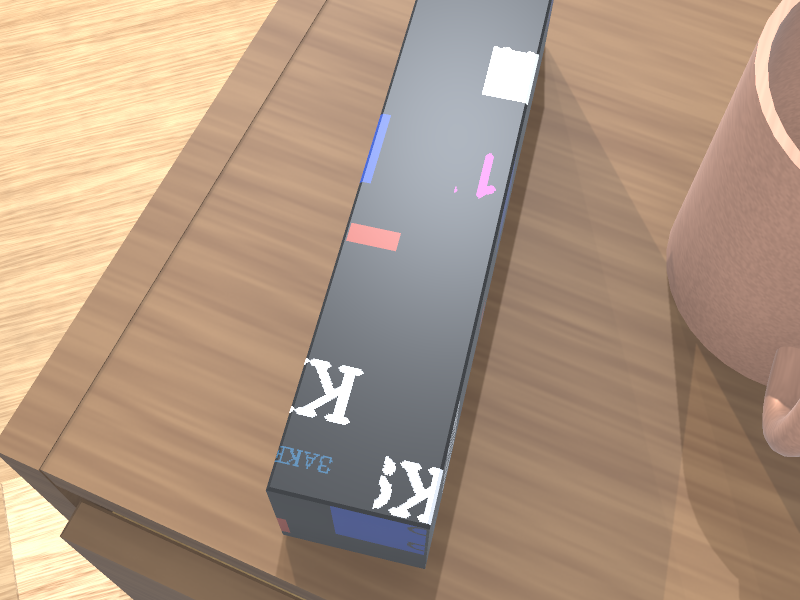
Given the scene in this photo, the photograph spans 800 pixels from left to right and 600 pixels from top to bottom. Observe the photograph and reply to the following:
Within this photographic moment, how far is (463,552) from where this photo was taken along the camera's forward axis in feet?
0.920

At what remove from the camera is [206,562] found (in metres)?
0.296

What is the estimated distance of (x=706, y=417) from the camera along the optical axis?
29.8 cm

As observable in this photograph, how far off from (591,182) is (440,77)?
0.066 meters

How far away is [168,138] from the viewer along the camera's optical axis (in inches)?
82.02

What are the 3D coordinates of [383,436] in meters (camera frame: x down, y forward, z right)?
(0.032, 0.249, -0.004)

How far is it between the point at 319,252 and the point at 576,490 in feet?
0.341

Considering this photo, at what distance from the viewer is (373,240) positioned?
27.3cm

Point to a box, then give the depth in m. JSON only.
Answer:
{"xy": [411, 284], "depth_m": 0.267}

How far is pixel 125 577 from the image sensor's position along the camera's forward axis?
323 mm

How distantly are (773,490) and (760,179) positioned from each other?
93 millimetres

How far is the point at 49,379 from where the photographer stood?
0.302m

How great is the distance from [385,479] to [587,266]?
0.357ft

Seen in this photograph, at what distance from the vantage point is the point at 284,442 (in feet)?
0.816

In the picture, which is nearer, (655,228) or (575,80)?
(655,228)

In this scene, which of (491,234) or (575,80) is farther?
(575,80)

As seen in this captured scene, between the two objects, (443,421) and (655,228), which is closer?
(443,421)

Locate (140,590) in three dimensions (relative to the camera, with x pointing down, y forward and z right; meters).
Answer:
(0.094, 0.340, -0.084)
